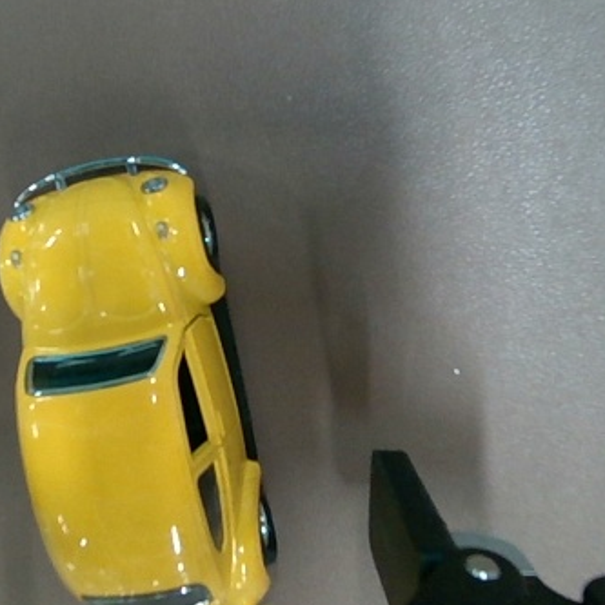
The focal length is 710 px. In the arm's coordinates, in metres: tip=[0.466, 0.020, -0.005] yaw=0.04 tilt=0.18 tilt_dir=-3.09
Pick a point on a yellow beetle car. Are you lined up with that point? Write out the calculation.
Yellow beetle car: at (144, 475)
Where the gripper would land: (175, 468)
Offset right in the picture ≈ 0.005 m (measured in the arm's xy plane; from this camera angle, the point appears left of the landing spot)
Offset up in the picture ≈ 0.018 m
Picture right, in the arm's axes = (cos(yaw), sin(yaw)) = (cos(0.04), sin(0.04)) = (0.999, 0.040)
Picture up, in the arm's axes = (-sin(yaw), cos(yaw)) = (-0.040, 0.999)
Move = offset right × picture right + offset up × picture up = 0.005 × (0.999, 0.040) + 0.018 × (-0.040, 0.999) = (0.004, 0.018) m
Goal = tip + move = (0.466, 0.020) + (0.004, 0.018) = (0.470, 0.038) m
Length of the move = √(0.004² + 0.018²) = 0.018 m
Lined up (within 0.02 m)? 0.018 < 0.02, so yes
